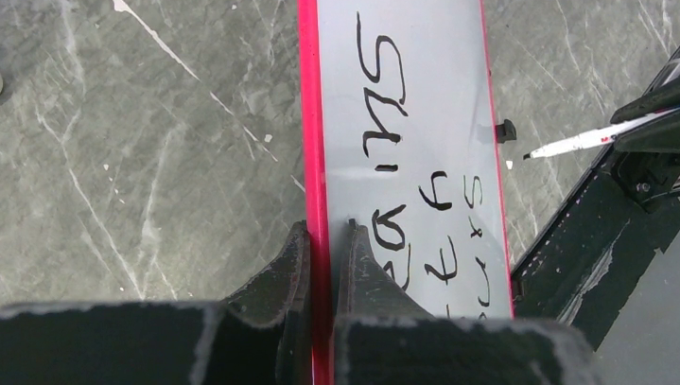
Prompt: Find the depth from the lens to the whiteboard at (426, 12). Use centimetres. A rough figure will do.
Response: Around 25 cm.

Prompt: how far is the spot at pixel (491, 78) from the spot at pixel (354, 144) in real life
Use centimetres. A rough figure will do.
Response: Around 32 cm.

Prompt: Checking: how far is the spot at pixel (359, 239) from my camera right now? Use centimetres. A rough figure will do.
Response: Around 12 cm.

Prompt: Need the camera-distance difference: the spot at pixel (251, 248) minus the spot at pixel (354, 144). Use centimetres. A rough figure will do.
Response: Around 18 cm.

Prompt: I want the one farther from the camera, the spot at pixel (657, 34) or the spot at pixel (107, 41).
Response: The spot at pixel (657, 34).

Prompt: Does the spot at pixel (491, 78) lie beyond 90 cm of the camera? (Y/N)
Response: N.

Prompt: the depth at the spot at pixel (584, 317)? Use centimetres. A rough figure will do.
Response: Around 41 cm.

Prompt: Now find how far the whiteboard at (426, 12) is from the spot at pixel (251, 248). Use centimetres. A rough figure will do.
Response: Around 22 cm.

